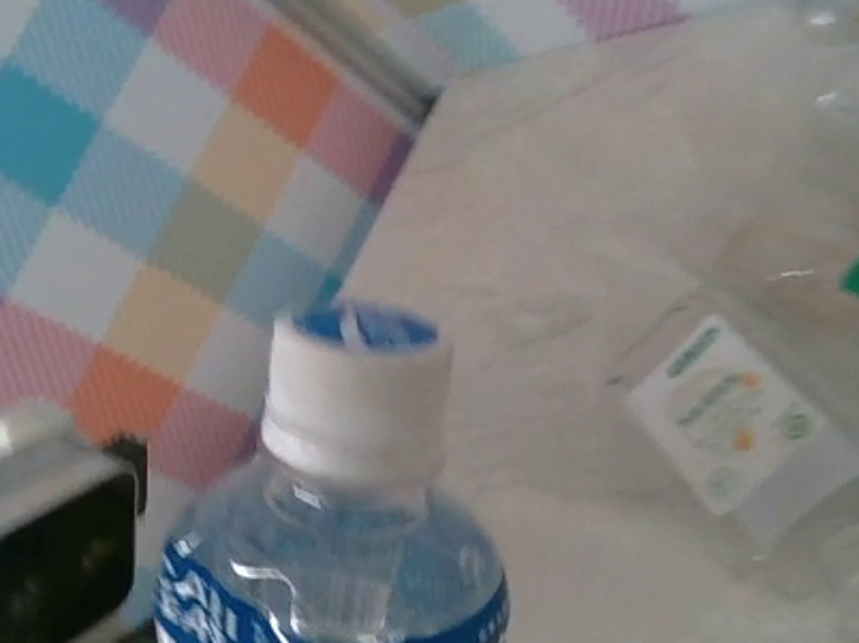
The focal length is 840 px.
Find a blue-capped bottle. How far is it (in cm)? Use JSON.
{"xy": [336, 597], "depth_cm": 13.3}
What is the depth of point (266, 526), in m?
0.141
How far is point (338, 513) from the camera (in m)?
0.141
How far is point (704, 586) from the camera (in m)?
0.401
